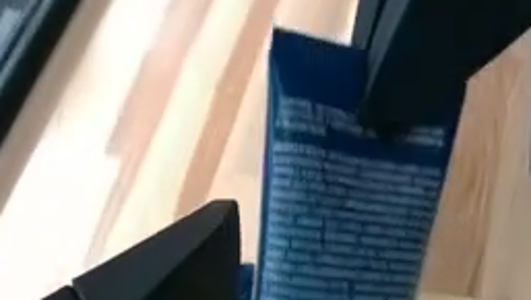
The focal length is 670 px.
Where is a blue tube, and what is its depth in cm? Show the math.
Location: (335, 249)
Edge pixels: (257, 263), (417, 278)
Span in the image = √((417 − 257)² + (278 − 263)²) = 161 px
Physical span ≈ 3.2 cm
Depth = focal length × physical span ÷ span in the image = 670 × 3.2 ÷ 161 = 13.3 cm
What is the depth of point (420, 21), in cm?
13.4
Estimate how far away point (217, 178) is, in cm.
32.5
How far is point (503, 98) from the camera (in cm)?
30.8
